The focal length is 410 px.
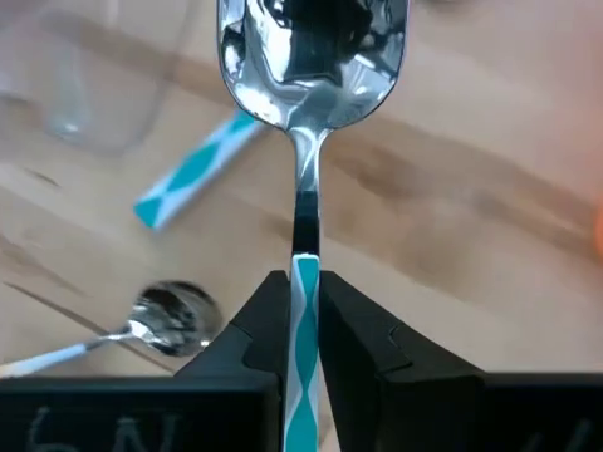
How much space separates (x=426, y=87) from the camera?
17.0 centimetres

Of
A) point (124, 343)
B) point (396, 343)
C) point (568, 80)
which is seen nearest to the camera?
point (396, 343)

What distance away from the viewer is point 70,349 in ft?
0.615

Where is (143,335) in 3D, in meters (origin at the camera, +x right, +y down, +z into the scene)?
(-0.067, 0.047, 0.170)

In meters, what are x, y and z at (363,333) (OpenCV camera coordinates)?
(0.011, 0.019, 0.073)

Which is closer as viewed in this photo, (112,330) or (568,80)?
(568,80)

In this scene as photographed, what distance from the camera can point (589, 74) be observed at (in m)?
0.166

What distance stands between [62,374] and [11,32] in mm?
166

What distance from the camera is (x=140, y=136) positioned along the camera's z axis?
180 millimetres

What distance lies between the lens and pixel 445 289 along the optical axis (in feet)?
0.573

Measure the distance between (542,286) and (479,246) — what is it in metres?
0.029

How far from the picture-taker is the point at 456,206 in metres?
0.172

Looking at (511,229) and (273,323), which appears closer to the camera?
(273,323)

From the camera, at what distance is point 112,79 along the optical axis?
17.9 centimetres

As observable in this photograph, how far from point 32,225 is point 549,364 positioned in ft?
0.780

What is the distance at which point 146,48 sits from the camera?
0.177 meters

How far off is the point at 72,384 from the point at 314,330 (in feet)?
0.233

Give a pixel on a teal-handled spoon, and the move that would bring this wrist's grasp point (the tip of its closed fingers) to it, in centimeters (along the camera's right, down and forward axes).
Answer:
(304, 188), offset (-0.2, -2.7, -0.7)
